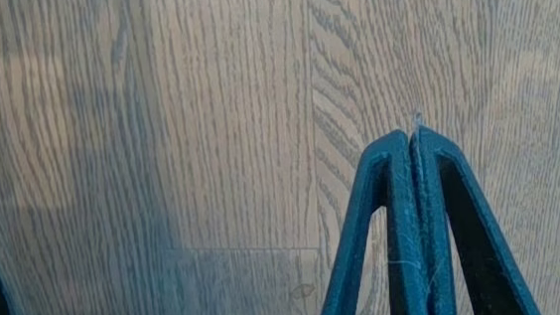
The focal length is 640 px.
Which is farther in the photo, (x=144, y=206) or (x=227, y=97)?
(x=144, y=206)

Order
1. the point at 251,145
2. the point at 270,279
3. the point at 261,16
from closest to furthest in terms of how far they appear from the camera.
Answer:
the point at 261,16, the point at 251,145, the point at 270,279

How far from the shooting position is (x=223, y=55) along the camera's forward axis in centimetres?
45.6

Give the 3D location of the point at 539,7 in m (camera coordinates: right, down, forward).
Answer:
(0.170, -0.098, 0.405)

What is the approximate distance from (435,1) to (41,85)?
0.286 metres

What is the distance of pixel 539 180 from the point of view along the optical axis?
0.448 m

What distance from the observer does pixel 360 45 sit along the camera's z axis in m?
0.436

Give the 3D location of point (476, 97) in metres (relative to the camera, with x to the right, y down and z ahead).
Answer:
(0.137, -0.041, 0.435)

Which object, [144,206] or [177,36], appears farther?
[144,206]

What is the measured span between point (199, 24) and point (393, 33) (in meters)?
0.133

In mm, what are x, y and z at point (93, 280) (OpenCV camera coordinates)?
(-151, 102, 547)

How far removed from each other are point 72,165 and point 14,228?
0.080m

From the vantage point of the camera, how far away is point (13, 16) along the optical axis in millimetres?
469

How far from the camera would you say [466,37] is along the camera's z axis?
0.421 metres

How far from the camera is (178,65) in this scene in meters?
0.464

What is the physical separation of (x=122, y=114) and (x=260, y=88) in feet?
0.344

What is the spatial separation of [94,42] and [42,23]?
3.7cm

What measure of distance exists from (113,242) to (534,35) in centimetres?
35.6

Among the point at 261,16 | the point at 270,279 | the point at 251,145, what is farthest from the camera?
the point at 270,279

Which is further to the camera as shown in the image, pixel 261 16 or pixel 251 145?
pixel 251 145

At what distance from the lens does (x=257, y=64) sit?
454mm

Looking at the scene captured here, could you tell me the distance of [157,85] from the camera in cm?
47.3

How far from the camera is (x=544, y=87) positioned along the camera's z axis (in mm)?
423
